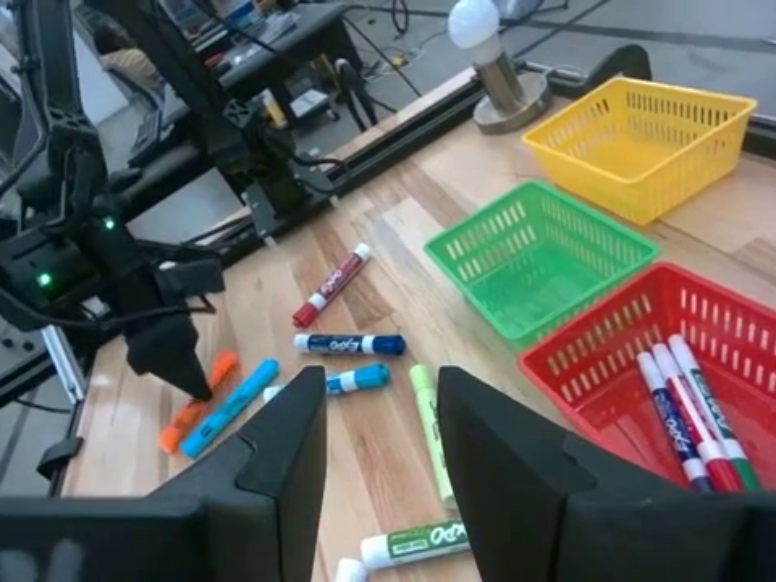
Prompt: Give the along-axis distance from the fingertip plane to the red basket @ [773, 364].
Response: about 5.9 inches

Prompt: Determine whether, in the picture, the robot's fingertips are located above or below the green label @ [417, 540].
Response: above

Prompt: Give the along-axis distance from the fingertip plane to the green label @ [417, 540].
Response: about 5.7 inches

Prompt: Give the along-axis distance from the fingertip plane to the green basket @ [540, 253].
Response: about 13.8 inches

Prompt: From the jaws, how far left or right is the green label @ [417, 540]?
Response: right by 1.6 inches

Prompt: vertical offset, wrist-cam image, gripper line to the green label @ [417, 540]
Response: down by 7.6 inches

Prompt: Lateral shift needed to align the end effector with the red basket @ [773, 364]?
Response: right by 8.8 inches

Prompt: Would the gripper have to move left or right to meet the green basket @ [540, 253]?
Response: right

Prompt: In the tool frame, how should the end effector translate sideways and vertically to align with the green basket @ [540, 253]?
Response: right by 6.8 inches / down by 2.9 inches

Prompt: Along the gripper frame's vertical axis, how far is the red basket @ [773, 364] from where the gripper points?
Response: down by 3.0 inches

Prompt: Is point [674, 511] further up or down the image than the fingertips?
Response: down

